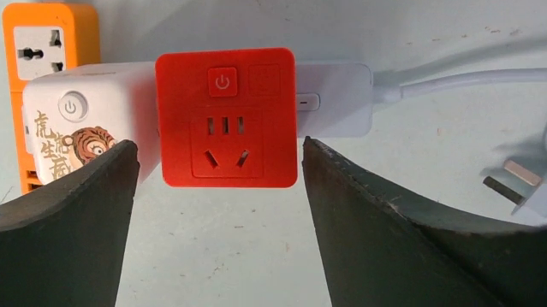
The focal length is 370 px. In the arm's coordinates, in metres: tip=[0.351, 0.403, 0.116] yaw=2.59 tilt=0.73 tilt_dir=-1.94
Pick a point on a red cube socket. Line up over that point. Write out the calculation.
Red cube socket: pixel (227, 89)
Spot straight below the gripper: (222, 141)
Offset right in the image ≈ 0.002 m
Offset up in the image ≈ 0.021 m
Image right, in the arm's axes = (cos(yaw), sin(yaw)) = (cos(2.59), sin(2.59)) = (-0.852, 0.524)
Image up, in the arm's axes = (-sin(yaw), cos(yaw)) = (-0.524, -0.852)
Move = offset right × image right + offset up × image up = 0.002 × (-0.852, 0.524) + 0.021 × (-0.524, -0.852) = (-0.013, -0.017) m
New position = tip + move = (0.351, 0.403) + (-0.013, -0.017) = (0.338, 0.386) m
Distance to move = √((-0.013)² + (-0.017)²) = 0.021 m
Lined up to begin with (within 0.02 m)? 0.021 ≥ 0.02, so no
